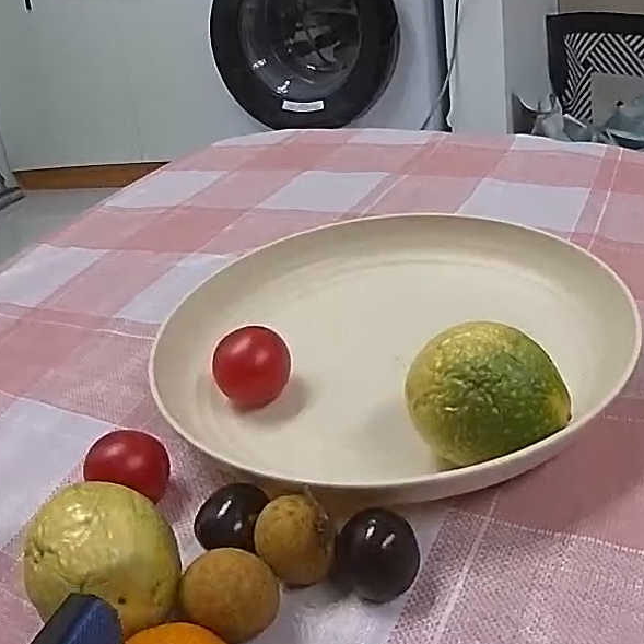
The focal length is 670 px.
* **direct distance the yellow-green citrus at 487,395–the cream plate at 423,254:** 6 in.
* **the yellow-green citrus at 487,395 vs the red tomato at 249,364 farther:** The red tomato.
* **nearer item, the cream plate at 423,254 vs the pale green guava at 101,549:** The pale green guava.
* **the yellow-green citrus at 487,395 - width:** 2 in.
